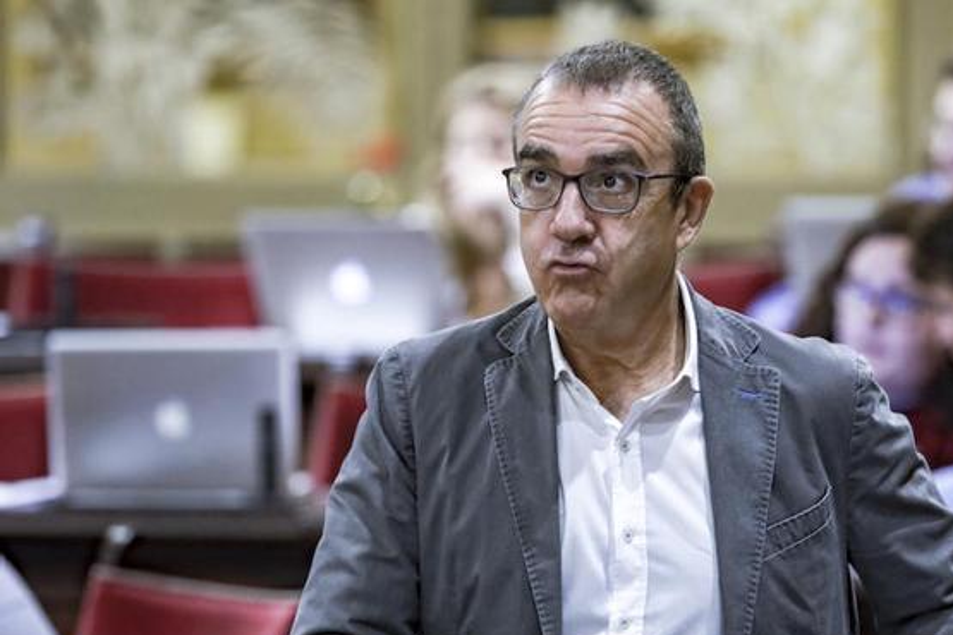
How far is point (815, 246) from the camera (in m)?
15.305
